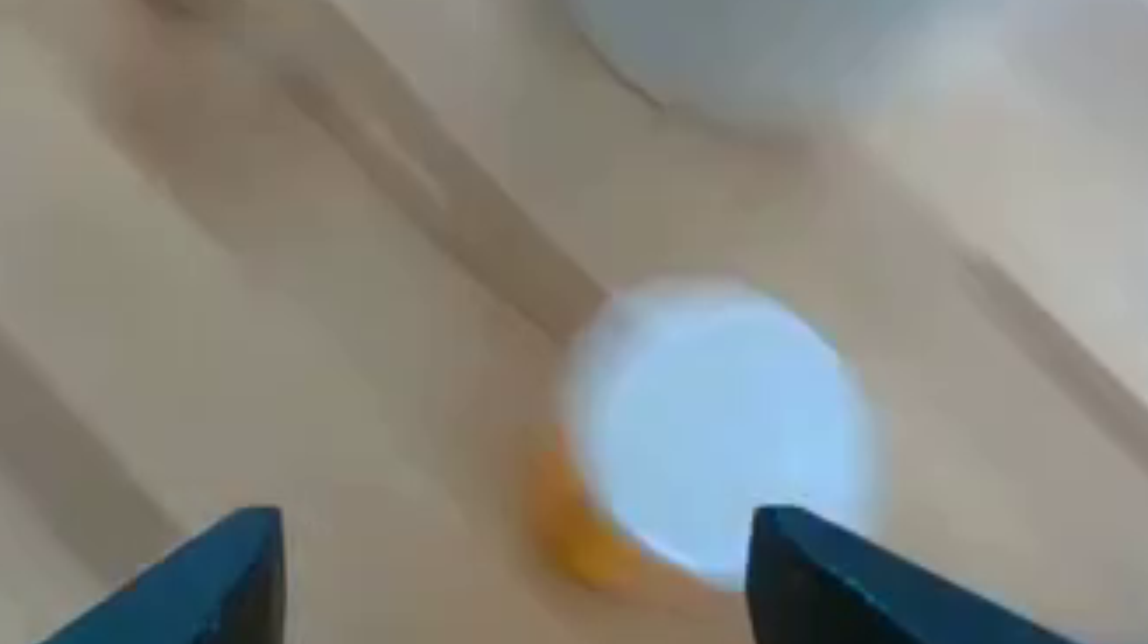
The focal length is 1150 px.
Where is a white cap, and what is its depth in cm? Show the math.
Pixel: (719, 418)
Edge pixels: (590, 489), (839, 361)
Apparent size = sqrt((839 - 590)^2 + (489 - 361)^2) = 280 px
True size: about 4.0 cm
Depth = focal length * true size / apparent size = 1150 * 4.0 / 280 = 16.4 cm
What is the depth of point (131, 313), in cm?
22.3
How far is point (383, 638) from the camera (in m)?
0.21
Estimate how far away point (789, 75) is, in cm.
22.7
